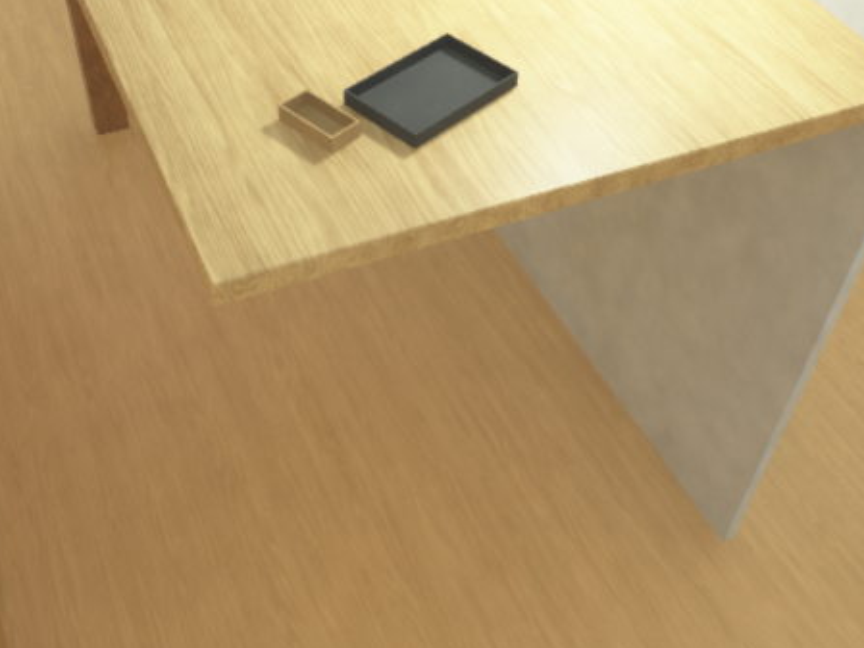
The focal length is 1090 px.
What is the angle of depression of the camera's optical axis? 47 deg.
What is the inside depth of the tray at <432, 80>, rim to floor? 1.6 centimetres.
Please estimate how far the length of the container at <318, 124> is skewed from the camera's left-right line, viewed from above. 42 deg.
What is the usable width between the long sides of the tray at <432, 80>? 10.1 centimetres.
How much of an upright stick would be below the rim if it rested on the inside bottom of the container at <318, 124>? 1.7 centimetres.
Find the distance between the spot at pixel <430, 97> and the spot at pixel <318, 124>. 12.7 centimetres.
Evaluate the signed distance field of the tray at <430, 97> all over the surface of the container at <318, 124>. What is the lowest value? 2.6 centimetres.
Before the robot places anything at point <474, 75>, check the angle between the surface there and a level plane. 1 deg.
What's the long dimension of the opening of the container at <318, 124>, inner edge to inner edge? 7.3 centimetres.
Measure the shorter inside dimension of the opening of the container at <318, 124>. 3.5 centimetres.
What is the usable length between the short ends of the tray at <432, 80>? 15.6 centimetres.
